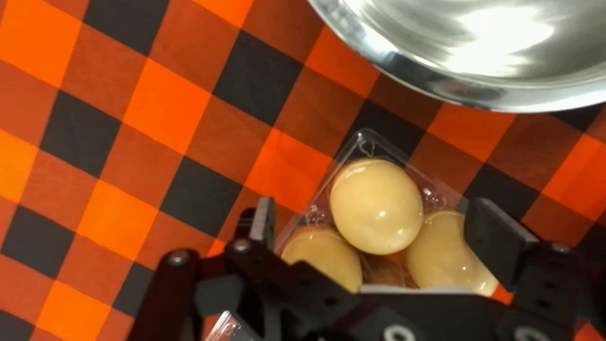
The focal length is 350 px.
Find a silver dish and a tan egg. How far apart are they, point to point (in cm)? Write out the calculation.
Silver dish: pixel (493, 55), depth: about 17.4 cm
Tan egg: pixel (375, 195), depth: about 16.0 cm
Offset across the image: about 9.3 cm
Depth offset = 17.4 - 16.0 = 1.4 cm
Straight-line distance = sqrt(offset across the image^2 + depth offset^2) = sqrt(9.3^2 + 1.4^2) = 9.4 cm
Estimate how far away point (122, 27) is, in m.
0.20
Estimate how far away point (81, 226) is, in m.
0.23
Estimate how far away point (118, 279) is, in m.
0.23
